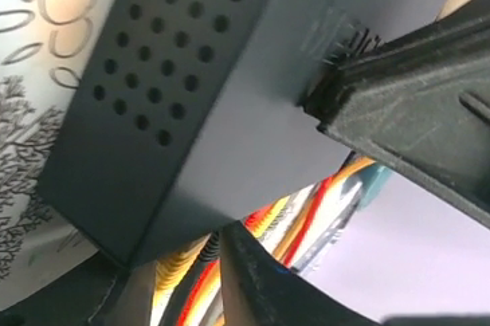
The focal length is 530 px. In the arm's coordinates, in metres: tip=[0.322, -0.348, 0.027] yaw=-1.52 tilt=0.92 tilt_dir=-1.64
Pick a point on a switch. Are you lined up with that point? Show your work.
Switch: pixel (240, 10)
Spot straight below the gripper: (156, 204)
Offset right in the picture: about 0.000 m
Offset up in the picture: about 0.081 m
Picture right, in the arm's axes = (cos(yaw), sin(yaw)) = (cos(-1.52), sin(-1.52)) = (0.051, -0.999)
Picture up, in the arm's axes = (-sin(yaw), cos(yaw)) = (0.999, 0.051)
Move = offset right * picture right + offset up * picture up = 0.000 * (0.051, -0.999) + 0.081 * (0.999, 0.051) = (0.081, 0.004) m
New position = tip + move = (0.322, -0.348) + (0.081, 0.004) = (0.403, -0.344) m
Length of the move = sqrt(0.081^2 + 0.004^2) = 0.081 m
Lined up (within 0.02 m)? 0.081 >= 0.02, so no
